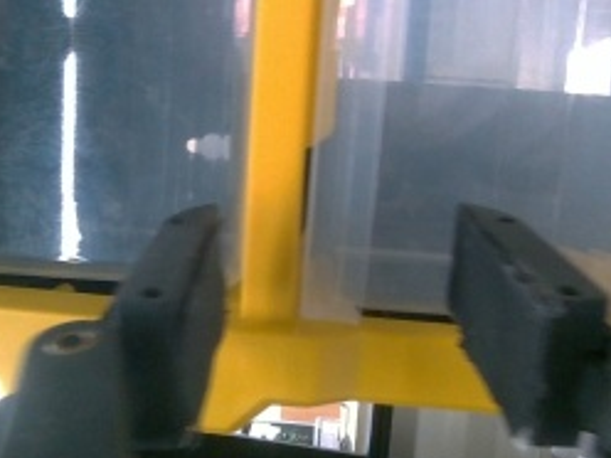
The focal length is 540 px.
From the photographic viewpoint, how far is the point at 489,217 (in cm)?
9.0

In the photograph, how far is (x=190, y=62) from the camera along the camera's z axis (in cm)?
11.8

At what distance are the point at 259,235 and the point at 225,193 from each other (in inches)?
0.51

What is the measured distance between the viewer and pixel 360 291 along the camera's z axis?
0.117 m

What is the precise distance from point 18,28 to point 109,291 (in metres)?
0.064

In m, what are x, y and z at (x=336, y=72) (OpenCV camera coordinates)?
(0.006, -0.033, 0.112)

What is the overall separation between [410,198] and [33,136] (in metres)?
0.087

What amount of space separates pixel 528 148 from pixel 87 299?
0.095 meters

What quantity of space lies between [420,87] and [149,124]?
0.200ft

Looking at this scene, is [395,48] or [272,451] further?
[272,451]

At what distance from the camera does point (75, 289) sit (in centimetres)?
12.3

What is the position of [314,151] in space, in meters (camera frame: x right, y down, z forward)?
(0.002, -0.016, 0.112)

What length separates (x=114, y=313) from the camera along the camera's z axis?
0.070 meters

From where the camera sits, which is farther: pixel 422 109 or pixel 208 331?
pixel 422 109

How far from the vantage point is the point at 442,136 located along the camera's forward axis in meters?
0.116

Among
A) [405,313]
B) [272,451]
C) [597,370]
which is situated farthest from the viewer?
[272,451]

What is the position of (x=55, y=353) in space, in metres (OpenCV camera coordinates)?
(-0.031, 0.015, 0.065)

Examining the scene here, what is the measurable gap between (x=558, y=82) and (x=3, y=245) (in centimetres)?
13.1

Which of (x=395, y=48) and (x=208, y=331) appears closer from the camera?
(x=208, y=331)

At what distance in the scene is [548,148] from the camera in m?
0.115

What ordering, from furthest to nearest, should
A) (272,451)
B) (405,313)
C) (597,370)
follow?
1. (272,451)
2. (405,313)
3. (597,370)

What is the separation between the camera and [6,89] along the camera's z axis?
12.0cm

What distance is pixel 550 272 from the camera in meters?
0.075
